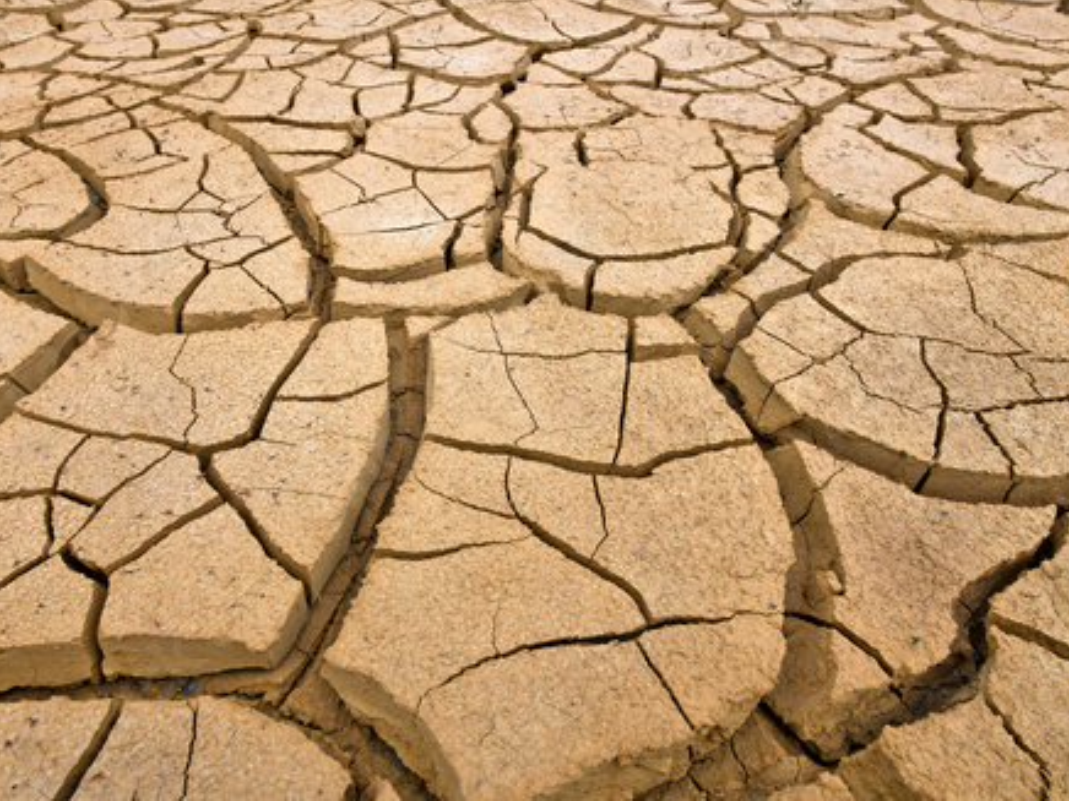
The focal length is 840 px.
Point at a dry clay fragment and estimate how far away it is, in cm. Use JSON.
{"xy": [170, 383], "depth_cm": 60.0}
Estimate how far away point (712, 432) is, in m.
0.572
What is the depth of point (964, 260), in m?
0.703
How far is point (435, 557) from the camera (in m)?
0.500
